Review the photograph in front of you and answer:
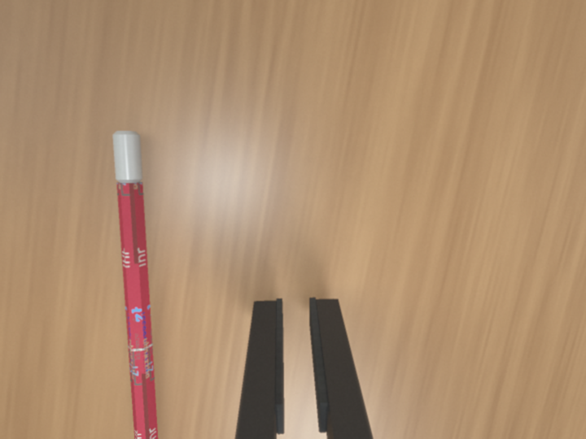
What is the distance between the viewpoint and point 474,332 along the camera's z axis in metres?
0.139

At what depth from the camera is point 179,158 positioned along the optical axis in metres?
0.116

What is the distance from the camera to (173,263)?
0.395 feet

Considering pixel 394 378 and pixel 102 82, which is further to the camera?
pixel 394 378

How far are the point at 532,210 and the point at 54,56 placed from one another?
15.3 cm

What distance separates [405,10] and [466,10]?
1.9cm

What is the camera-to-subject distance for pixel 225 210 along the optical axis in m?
0.120

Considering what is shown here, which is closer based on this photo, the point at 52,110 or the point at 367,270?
the point at 52,110

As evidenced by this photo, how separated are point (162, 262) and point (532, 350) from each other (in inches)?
5.19

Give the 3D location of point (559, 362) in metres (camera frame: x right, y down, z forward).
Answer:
(0.097, 0.052, 0.146)

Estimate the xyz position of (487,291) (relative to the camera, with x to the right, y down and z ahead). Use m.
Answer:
(0.066, 0.025, 0.137)

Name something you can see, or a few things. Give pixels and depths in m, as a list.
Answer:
- pencil (136, 281): 0.113 m

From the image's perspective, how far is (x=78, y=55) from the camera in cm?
10.8

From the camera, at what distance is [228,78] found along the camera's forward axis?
115mm

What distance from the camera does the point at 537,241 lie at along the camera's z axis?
13.7 centimetres

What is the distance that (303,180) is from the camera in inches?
4.81

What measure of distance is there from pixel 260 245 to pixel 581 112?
4.48 inches
